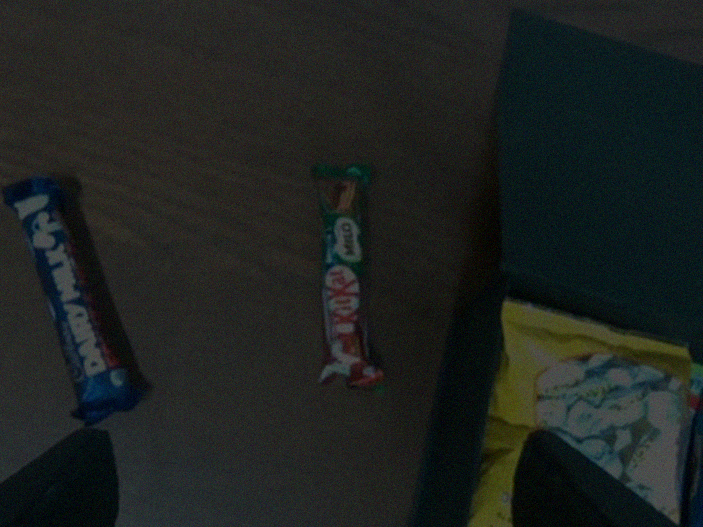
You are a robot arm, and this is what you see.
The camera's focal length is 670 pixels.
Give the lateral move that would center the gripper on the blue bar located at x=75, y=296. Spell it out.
thirteen centimetres to the left
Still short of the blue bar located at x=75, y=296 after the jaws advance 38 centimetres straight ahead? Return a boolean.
false
